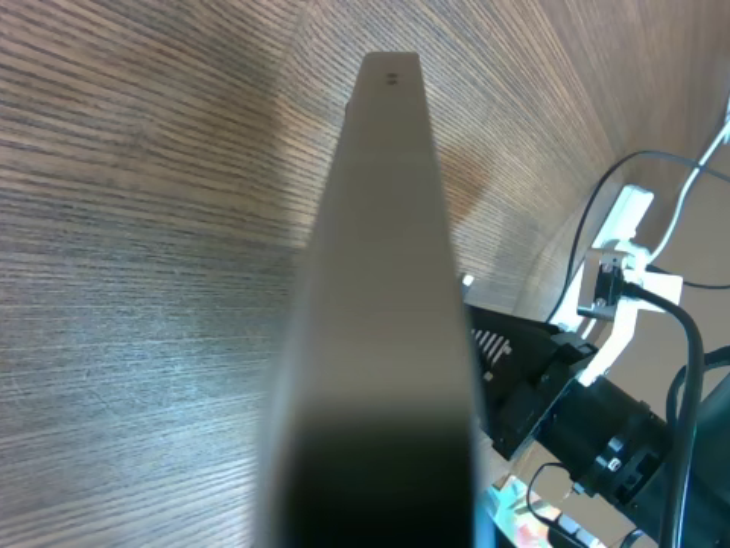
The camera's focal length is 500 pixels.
From where the picture was taken, the spot at x=95, y=87 is about 13cm away.
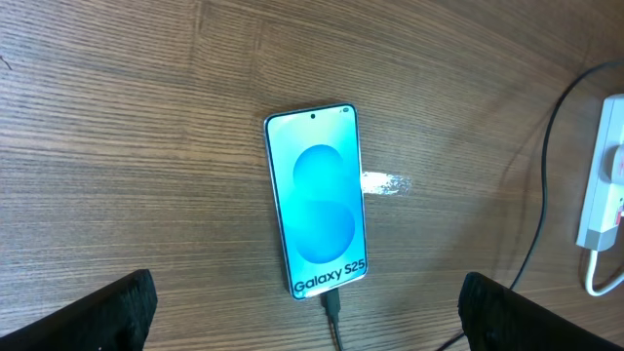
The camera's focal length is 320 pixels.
From where the picture was taken, the spot at x=546, y=245 is about 40cm away.
